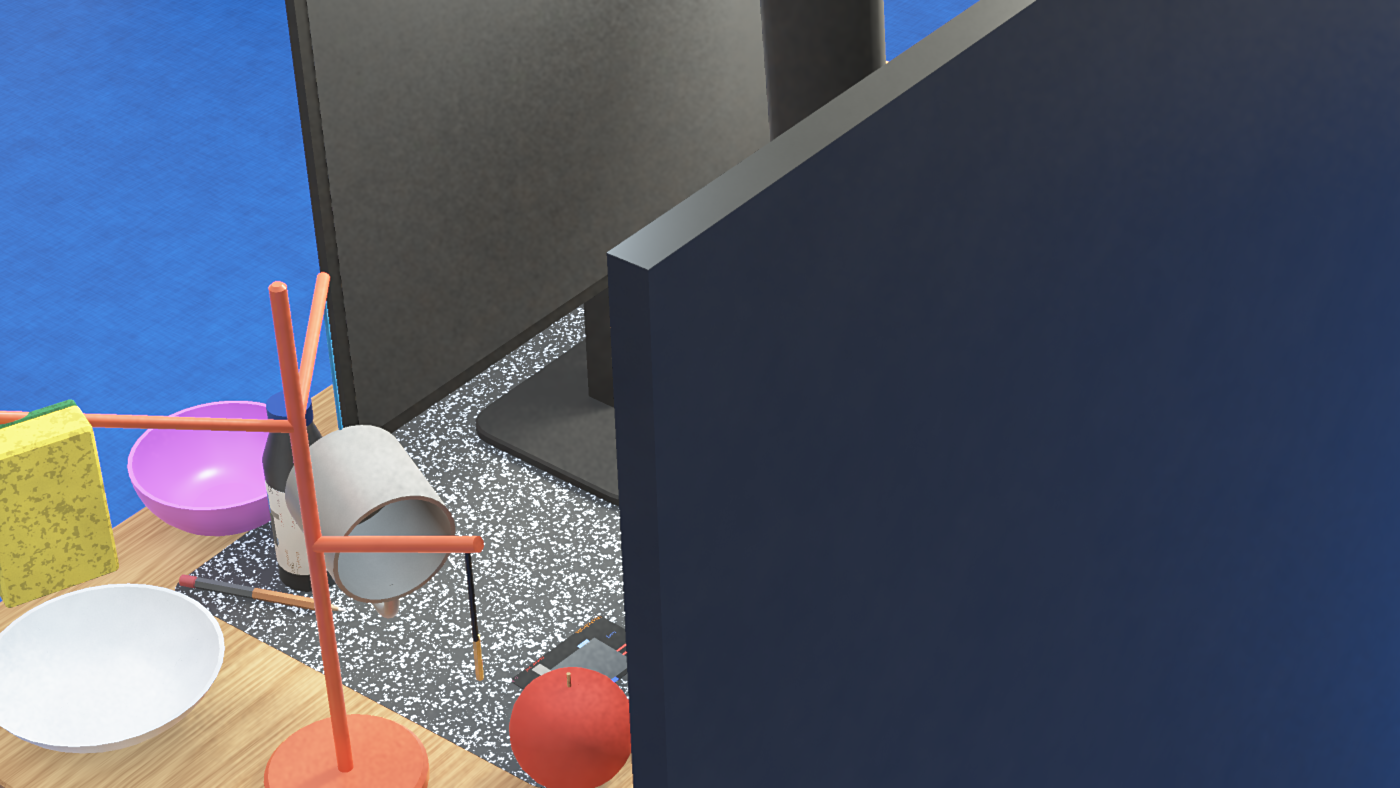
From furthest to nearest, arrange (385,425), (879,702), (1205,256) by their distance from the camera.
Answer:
1. (385,425)
2. (1205,256)
3. (879,702)

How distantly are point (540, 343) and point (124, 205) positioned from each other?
1.77m

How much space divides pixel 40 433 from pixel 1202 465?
0.67 meters

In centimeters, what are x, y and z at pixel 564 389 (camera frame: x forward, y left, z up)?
(186.0, 10.2, 0.3)

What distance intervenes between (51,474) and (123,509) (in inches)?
68.20

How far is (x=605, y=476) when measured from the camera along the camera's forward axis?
69.74 inches

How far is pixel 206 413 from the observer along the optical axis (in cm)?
178.7

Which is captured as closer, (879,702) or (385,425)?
(879,702)

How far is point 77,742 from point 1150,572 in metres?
0.68

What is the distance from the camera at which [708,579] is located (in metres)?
1.03

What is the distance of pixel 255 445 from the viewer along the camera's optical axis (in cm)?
179.4

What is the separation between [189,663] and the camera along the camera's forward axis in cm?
161.4

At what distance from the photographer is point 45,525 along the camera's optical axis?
128.6 cm

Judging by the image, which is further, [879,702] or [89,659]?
[89,659]

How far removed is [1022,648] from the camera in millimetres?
1333

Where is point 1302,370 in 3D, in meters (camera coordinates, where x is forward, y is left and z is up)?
(1.545, -0.378, 0.015)

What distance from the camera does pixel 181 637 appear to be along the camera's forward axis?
1628mm
